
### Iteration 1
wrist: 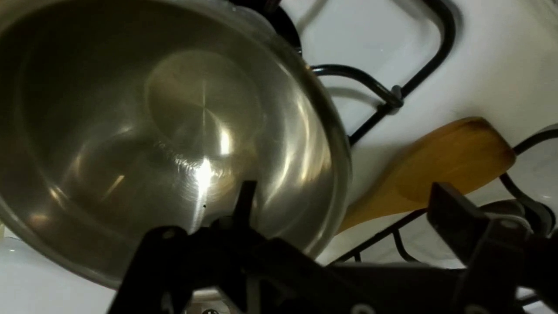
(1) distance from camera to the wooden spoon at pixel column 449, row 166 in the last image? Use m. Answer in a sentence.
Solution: The depth is 0.252 m.
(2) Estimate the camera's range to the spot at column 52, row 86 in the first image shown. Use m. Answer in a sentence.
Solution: It's 0.160 m away.

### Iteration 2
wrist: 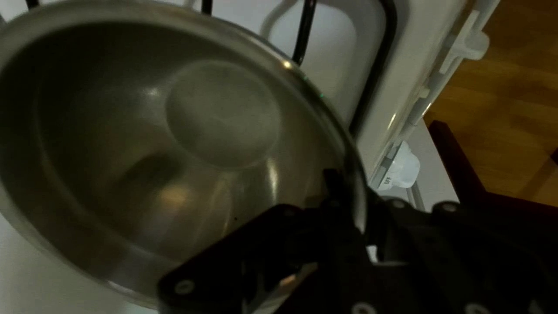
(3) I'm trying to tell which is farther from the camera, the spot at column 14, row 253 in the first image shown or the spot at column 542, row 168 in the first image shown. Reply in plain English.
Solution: Looks like the spot at column 14, row 253 in the first image shown.
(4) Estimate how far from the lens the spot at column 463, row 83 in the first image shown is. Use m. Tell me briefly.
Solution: Roughly 0.222 m from the viewpoint.

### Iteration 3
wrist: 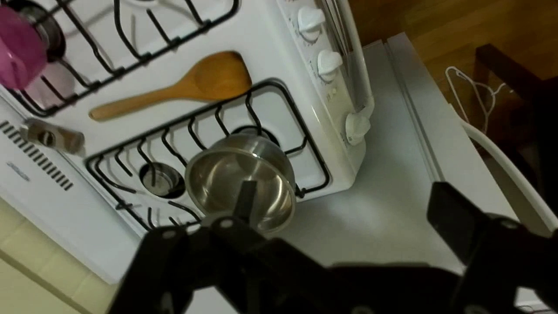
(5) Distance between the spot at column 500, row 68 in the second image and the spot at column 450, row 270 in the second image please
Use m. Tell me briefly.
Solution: 1.279 m or so.
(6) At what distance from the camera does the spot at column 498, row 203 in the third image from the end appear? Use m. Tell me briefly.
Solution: Approximately 0.298 m.
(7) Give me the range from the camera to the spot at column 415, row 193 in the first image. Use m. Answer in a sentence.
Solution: I'd estimate 0.272 m.
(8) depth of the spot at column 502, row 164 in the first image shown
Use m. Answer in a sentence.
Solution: That's 0.244 m.
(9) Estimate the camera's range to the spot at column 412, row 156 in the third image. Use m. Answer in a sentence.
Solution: The camera is 0.655 m from the spot at column 412, row 156 in the third image.
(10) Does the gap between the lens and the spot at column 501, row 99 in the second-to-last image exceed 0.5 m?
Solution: yes
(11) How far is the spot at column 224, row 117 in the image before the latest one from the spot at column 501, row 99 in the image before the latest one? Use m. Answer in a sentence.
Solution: My estimate is 1.287 m.
